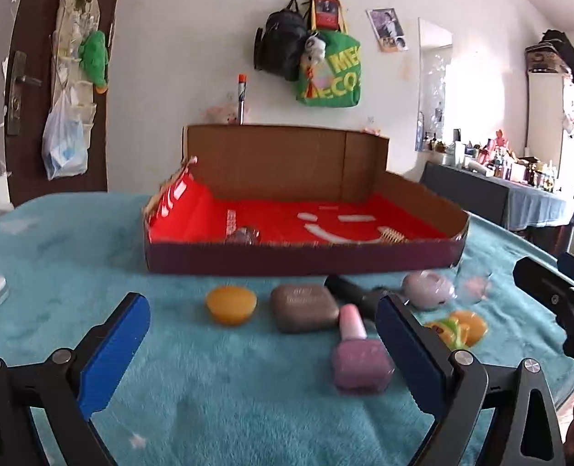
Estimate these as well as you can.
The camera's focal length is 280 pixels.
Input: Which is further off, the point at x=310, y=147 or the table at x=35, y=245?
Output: The point at x=310, y=147
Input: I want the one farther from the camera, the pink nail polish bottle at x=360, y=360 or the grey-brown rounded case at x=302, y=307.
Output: The grey-brown rounded case
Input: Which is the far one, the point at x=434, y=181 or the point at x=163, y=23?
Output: The point at x=434, y=181
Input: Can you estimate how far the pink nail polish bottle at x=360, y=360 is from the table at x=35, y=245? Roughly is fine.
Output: Roughly 15in
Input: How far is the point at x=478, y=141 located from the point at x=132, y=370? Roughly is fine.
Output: Roughly 84in
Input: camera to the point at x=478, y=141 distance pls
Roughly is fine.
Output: Roughly 61in
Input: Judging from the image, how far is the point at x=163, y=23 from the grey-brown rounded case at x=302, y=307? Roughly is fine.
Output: Roughly 59in
